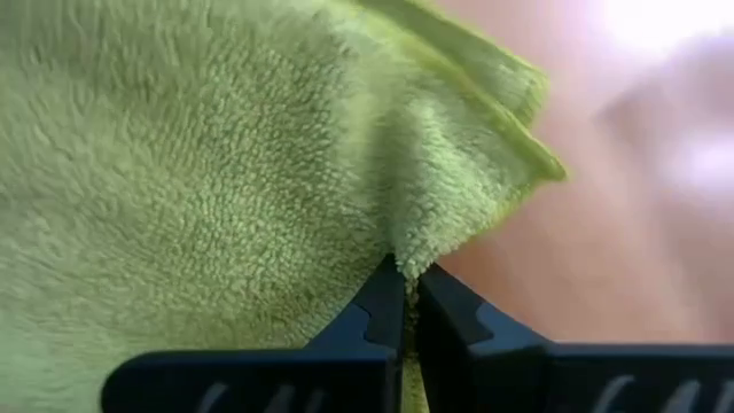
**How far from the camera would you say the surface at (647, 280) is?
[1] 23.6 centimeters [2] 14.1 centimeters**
[2]

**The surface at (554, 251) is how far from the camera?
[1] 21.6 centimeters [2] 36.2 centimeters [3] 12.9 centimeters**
[3]

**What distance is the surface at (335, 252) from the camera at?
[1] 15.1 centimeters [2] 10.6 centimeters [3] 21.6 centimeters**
[2]

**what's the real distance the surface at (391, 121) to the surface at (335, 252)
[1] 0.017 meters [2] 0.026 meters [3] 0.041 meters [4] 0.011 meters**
[3]

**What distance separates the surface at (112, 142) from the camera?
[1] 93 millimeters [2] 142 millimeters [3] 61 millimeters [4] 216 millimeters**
[1]

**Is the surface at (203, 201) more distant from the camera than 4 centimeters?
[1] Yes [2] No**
[1]

